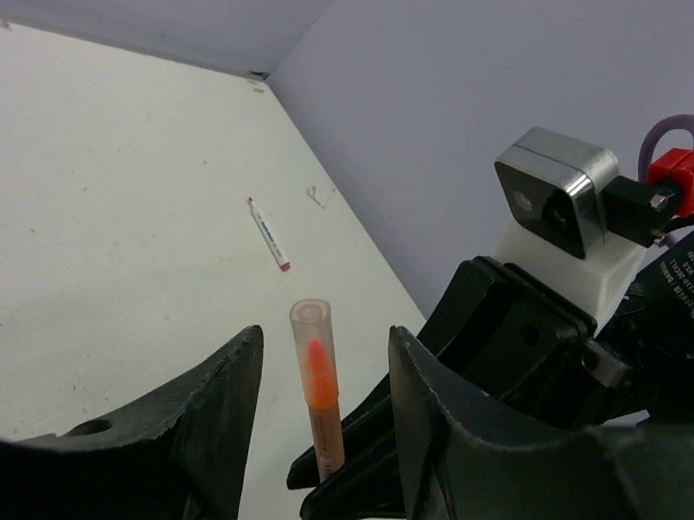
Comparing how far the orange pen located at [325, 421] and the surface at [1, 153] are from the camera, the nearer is the orange pen located at [325, 421].
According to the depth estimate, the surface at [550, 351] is 6.2 in from the camera.
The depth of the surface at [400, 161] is 32.0 in.
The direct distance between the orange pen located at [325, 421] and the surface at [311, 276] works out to 18.1 in.
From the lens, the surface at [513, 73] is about 27.5 in away.
